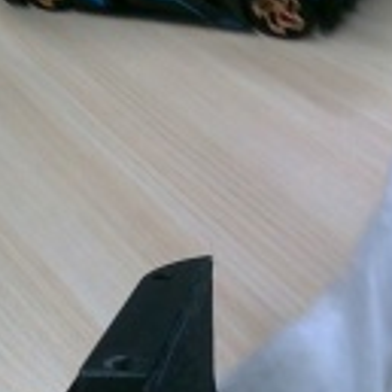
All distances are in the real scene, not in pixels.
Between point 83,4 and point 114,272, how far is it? 11.0 cm.
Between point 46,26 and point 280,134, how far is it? 10.4 cm.
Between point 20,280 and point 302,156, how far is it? 8.3 cm.
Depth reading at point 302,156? 18.2 cm.
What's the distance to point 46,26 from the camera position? 24.8 cm.
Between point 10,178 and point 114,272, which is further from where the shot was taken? Point 10,178.
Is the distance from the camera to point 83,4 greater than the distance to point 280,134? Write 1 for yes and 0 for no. 1
